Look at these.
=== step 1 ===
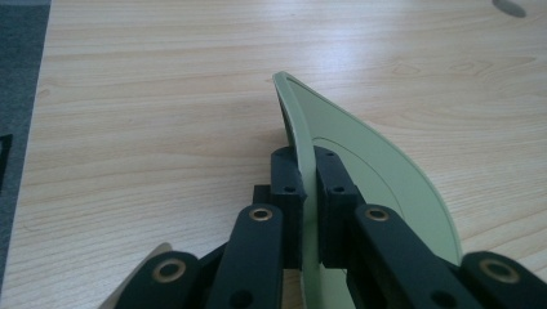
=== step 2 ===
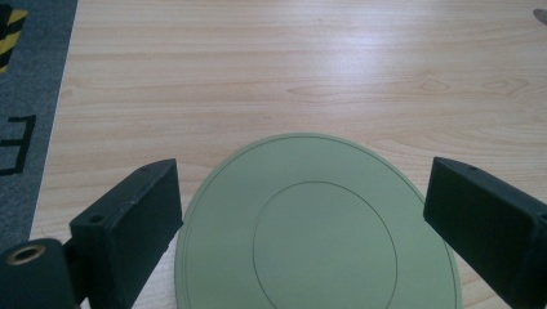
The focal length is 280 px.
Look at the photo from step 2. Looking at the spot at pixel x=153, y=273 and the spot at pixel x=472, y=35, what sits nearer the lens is the spot at pixel x=153, y=273.
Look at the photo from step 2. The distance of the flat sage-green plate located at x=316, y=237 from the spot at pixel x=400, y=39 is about 23.4 centimeters.
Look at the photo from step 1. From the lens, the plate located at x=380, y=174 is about 16.2 centimeters away.
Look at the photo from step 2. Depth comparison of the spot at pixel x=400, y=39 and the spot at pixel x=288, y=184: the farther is the spot at pixel x=400, y=39.
